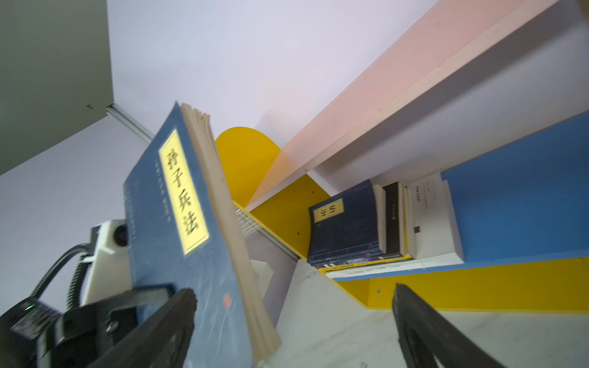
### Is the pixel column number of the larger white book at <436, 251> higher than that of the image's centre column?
Yes

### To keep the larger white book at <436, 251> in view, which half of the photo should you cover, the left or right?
Left

